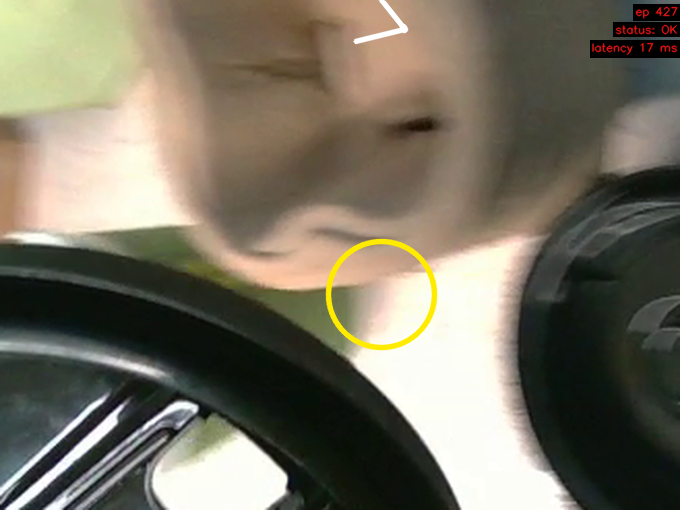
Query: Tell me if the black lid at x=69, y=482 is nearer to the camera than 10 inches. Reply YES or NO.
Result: YES.
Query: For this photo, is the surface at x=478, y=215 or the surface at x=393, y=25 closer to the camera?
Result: The surface at x=478, y=215.
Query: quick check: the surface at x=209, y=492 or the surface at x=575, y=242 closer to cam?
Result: The surface at x=209, y=492.
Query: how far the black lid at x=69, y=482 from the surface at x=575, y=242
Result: 4.7 inches.
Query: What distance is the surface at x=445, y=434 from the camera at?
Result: 11.5 inches.
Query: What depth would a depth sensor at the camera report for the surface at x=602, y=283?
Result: 7.2 inches.
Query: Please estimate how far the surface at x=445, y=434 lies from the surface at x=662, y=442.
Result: 4.5 inches.
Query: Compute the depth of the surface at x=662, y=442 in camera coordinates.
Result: 7.4 inches.
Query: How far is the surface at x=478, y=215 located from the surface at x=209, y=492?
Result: 3.0 inches.
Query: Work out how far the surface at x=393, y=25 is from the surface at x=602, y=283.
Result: 3.2 inches.
